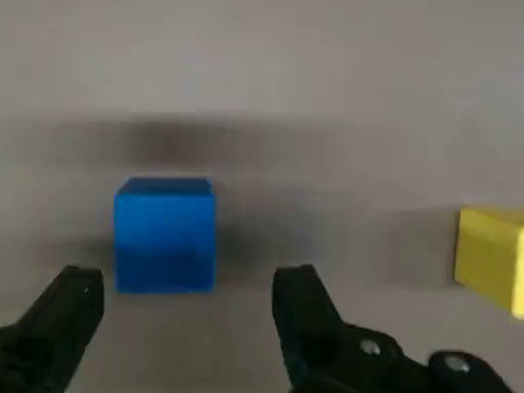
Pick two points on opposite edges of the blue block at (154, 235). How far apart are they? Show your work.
True span ≈ 4.8 cm
Opposite edges: (115, 235), (215, 235)
Span in the image = 215 - 115 = 100 px
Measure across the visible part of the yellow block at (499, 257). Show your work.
True span ≈ 5.3 cm
Opposite edges: (499, 210), (499, 302)
Span in the image = 302 - 210 = 92 px
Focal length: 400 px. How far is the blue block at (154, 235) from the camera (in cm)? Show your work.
Depth = focal length * true span / span in the image = 400 * 4.8 / 100 = 19.2 cm
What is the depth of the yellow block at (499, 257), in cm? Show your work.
Depth = focal length * true span / span in the image = 400 * 5.3 / 92 = 23.0 cm
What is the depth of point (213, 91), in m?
0.24
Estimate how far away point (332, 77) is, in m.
0.24
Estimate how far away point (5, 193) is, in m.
0.23
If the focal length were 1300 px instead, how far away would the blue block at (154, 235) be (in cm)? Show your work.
Depth = focal length * true span / span in the image = 1300 * 4.8 / 100 = 62.4 cm
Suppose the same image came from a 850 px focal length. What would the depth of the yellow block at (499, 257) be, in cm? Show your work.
Depth = focal length * true span / span in the image = 850 * 5.3 / 92 = 49.0 cm
